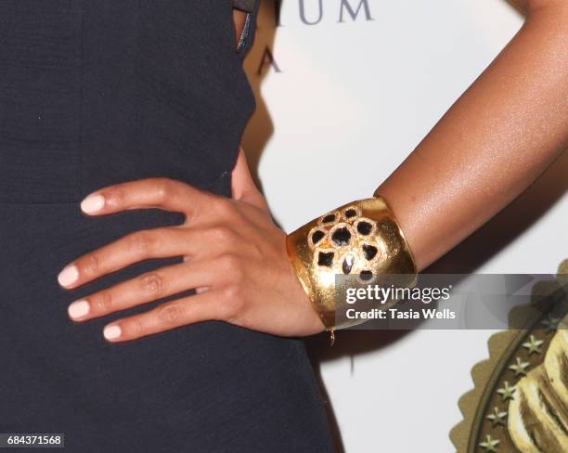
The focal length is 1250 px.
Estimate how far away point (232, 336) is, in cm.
71.8
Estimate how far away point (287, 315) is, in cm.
76.4
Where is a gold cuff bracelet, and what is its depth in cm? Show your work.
Pixel: (349, 255)
Edge pixels: (303, 286), (397, 223)
Size in the image = √((397 - 303)² + (286 - 223)²) = 113 px
Real size ≈ 7.0 cm
Distance from the camera = focal length × real size / size in the image = 1250 × 7.0 / 113 = 77.4 cm
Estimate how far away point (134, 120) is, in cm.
69.5
